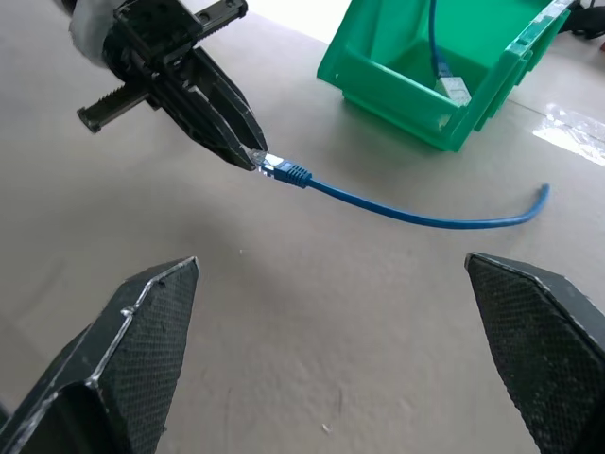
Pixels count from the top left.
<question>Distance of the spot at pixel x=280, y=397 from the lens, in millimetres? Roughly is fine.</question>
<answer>The spot at pixel x=280, y=397 lies at roughly 173 millimeters from the camera.</answer>
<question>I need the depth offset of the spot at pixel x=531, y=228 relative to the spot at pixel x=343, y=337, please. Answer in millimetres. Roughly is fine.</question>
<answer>The spot at pixel x=531, y=228 sits deeper in the scene than the spot at pixel x=343, y=337, by 51 millimeters.</answer>
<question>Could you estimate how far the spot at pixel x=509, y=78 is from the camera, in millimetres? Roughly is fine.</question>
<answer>The range from the camera to the spot at pixel x=509, y=78 is 260 millimeters.</answer>
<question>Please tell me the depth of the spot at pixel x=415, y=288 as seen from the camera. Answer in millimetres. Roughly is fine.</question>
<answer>Looking through the camera, the spot at pixel x=415, y=288 is about 213 millimeters away.</answer>
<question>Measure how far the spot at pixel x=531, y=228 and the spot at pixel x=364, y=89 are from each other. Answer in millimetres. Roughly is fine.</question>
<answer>Measured point to point, the spot at pixel x=531, y=228 and the spot at pixel x=364, y=89 are 150 millimeters apart.</answer>
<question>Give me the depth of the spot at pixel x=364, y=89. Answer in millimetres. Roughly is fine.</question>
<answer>Relative to the camera, the spot at pixel x=364, y=89 sits at a depth of 275 millimeters.</answer>
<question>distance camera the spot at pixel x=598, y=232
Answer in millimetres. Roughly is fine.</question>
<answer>The camera is separated from the spot at pixel x=598, y=232 by 246 millimeters.</answer>
